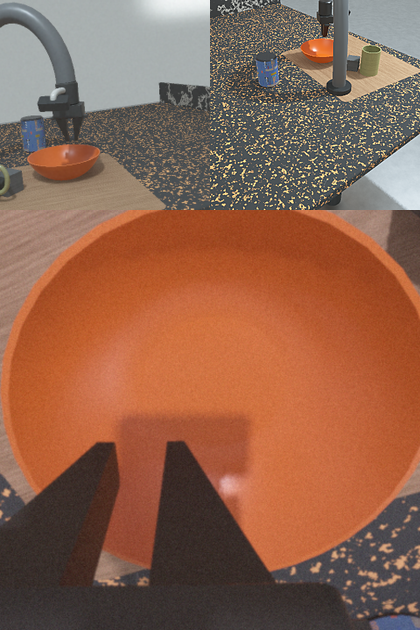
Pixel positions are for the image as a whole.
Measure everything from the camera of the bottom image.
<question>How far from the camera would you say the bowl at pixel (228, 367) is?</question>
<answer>191 millimeters.</answer>
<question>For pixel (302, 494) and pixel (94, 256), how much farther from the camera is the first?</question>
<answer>81 millimeters.</answer>
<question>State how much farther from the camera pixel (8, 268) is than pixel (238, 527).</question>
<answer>87 millimeters.</answer>
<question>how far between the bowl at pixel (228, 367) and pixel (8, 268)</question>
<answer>120 millimeters.</answer>
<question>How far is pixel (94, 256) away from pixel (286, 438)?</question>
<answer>140 millimeters.</answer>
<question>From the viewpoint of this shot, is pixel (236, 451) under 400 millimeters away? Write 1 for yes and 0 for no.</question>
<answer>1</answer>
